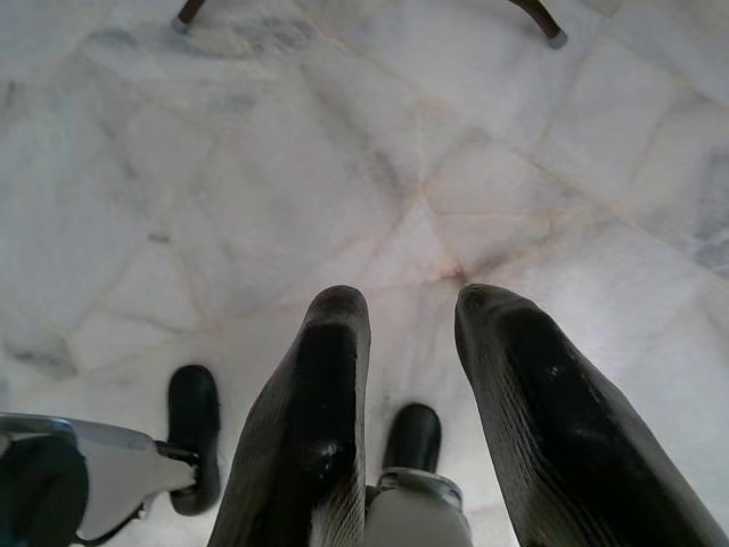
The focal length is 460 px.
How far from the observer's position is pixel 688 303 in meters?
0.67

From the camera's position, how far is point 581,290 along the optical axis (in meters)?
0.68

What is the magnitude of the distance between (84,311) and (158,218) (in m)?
0.18

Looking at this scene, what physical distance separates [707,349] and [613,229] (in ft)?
0.70

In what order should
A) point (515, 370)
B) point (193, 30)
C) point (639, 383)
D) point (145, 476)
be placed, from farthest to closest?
point (193, 30), point (639, 383), point (145, 476), point (515, 370)

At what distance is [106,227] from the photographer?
2.385 ft

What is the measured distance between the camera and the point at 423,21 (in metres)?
0.79

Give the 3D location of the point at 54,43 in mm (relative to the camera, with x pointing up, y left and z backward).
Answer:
(410, 566, -842)

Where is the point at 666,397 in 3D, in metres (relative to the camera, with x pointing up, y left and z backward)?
(-0.183, -0.429, -0.645)

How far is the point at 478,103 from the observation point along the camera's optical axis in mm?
747

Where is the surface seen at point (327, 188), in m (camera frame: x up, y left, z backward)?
(0.125, 0.056, -0.723)

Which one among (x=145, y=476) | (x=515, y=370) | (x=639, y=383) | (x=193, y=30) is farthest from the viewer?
(x=193, y=30)

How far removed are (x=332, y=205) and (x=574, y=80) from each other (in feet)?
1.49

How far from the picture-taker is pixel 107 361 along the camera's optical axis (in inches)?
27.00

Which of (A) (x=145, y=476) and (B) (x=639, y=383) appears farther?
(B) (x=639, y=383)

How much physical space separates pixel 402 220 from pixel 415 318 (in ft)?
0.50

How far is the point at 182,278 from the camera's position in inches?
27.73

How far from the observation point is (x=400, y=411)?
649 millimetres

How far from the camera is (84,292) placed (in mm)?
708

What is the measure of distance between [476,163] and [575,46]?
0.920ft

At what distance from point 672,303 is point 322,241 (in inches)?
20.78

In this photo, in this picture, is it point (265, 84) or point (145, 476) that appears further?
point (265, 84)

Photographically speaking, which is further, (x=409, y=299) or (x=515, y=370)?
(x=409, y=299)
